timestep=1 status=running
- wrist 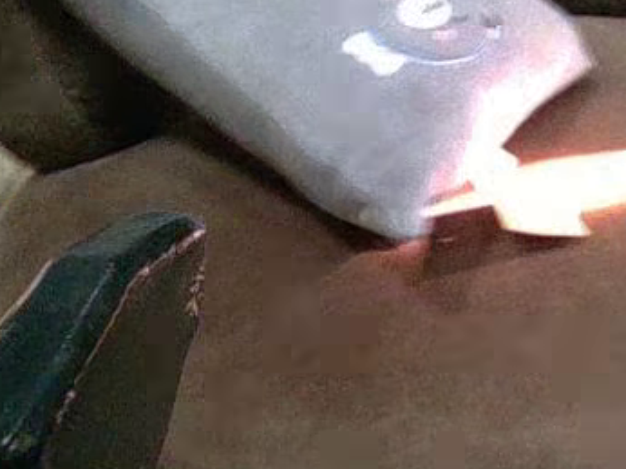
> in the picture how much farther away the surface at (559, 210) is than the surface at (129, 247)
It's 32.8 cm farther away.
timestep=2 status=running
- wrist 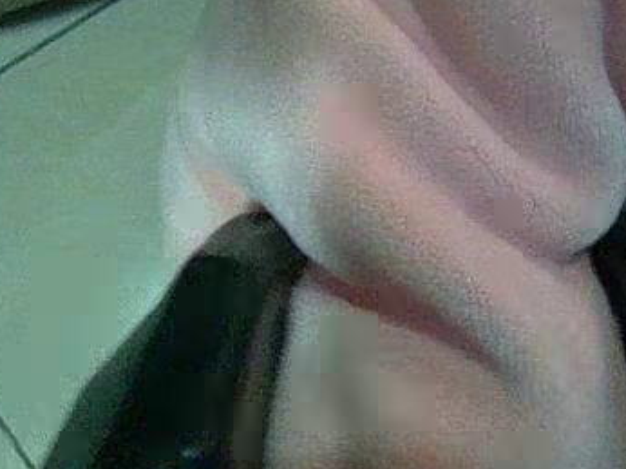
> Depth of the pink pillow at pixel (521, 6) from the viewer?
It's roughly 7.1 cm from the lens.
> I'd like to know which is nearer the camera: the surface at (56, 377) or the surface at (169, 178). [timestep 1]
Pretty sure it's the surface at (56, 377).
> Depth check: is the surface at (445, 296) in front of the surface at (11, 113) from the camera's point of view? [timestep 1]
yes
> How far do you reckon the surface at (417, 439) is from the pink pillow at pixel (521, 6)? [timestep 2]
Roughly 4.4 cm in a straight line.
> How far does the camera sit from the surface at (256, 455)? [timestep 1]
That's 38.6 cm.
